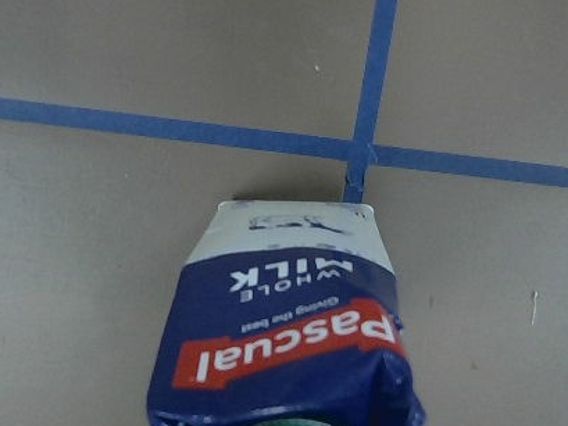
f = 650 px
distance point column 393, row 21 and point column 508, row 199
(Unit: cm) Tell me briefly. Around 10.6 centimeters.
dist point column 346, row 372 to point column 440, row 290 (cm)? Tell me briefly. Around 21.3 centimeters, point to point.
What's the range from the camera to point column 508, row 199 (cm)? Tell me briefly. Roughly 33.3 centimeters from the viewpoint.
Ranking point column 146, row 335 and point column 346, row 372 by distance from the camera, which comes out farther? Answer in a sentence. That's point column 146, row 335.
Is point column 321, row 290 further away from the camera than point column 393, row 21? nope
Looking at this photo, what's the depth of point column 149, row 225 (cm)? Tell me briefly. Looks like 32.5 centimeters.
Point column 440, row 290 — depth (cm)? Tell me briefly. Estimated at 34.3 centimeters.
